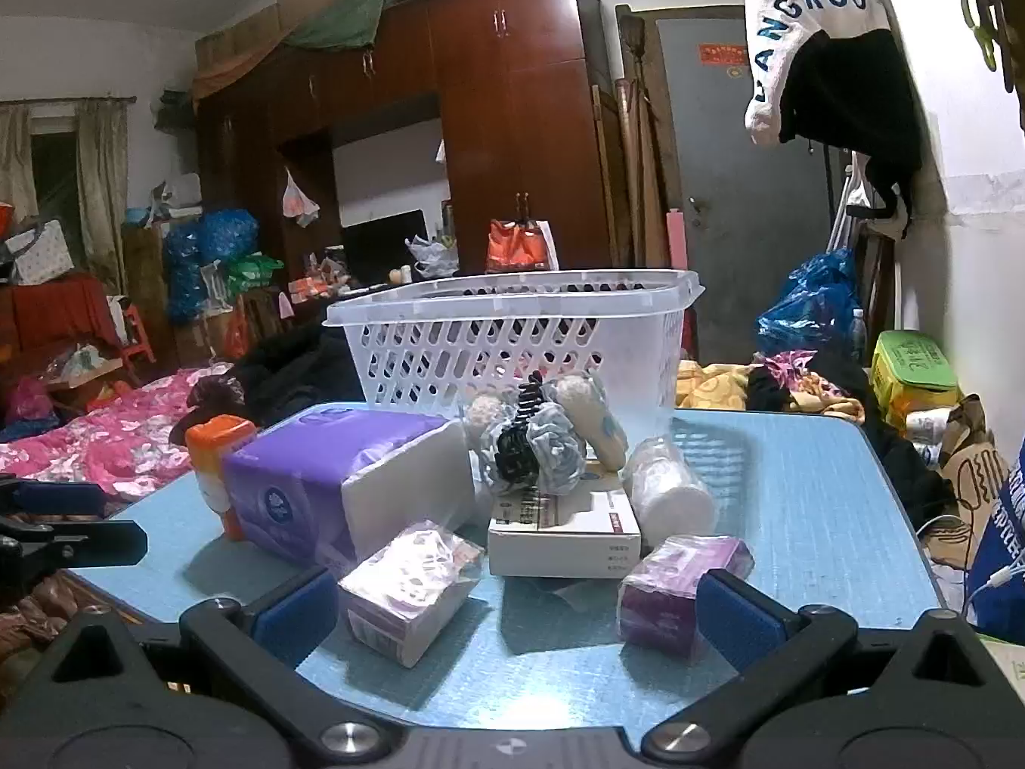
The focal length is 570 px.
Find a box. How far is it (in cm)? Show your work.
Position in the image: (583, 532)
Opposite edges: (491, 520), (635, 520)
Size in the image = 635 - 491 = 144 px
True size ≈ 6.8 cm
Distance from the camera = focal length * true size / size in the image = 570 * 6.8 / 144 = 26.9 cm
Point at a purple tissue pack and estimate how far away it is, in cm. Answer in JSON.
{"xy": [658, 593], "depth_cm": 21.1}
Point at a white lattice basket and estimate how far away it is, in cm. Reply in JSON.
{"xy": [427, 344], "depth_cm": 41.0}
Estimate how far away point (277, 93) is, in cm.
275.0
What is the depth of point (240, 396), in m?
1.422
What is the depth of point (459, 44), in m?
2.311
